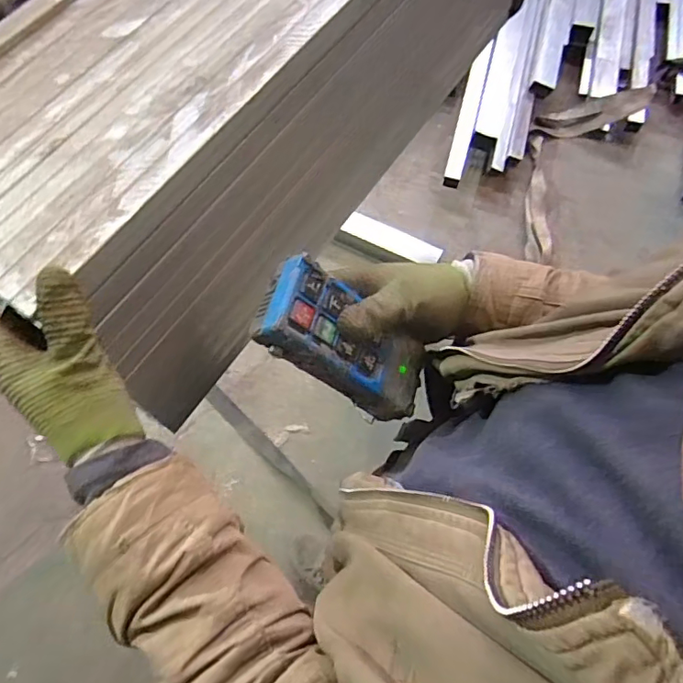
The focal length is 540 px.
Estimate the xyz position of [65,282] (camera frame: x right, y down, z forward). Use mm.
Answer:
(-185, -40, 363)

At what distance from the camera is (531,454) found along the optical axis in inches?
11.14

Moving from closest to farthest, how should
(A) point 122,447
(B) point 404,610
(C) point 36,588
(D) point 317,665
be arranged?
(B) point 404,610 < (D) point 317,665 < (A) point 122,447 < (C) point 36,588

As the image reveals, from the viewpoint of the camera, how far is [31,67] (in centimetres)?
49.6

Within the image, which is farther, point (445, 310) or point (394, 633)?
point (445, 310)

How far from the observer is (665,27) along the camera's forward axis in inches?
85.58

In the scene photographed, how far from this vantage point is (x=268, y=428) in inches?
60.51

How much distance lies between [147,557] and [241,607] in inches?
2.69

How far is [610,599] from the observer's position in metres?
0.144

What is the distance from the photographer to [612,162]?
1917 mm

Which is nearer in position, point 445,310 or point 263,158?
point 445,310

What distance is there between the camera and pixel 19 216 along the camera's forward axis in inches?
16.65

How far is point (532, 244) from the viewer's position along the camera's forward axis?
5.901 feet

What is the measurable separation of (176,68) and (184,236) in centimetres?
16.0

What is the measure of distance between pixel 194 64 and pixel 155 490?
1.206ft

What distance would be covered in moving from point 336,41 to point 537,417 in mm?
411

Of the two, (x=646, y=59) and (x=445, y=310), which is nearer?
(x=445, y=310)

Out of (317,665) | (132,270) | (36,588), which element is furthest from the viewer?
(36,588)

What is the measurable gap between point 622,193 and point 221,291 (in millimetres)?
1745

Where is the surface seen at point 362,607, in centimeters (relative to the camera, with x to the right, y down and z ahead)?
(1.1, 14.4, 29.5)

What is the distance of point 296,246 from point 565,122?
1.731 metres

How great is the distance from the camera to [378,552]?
1.006 ft

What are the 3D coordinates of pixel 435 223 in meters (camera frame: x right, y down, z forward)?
(0.323, -0.404, 1.862)
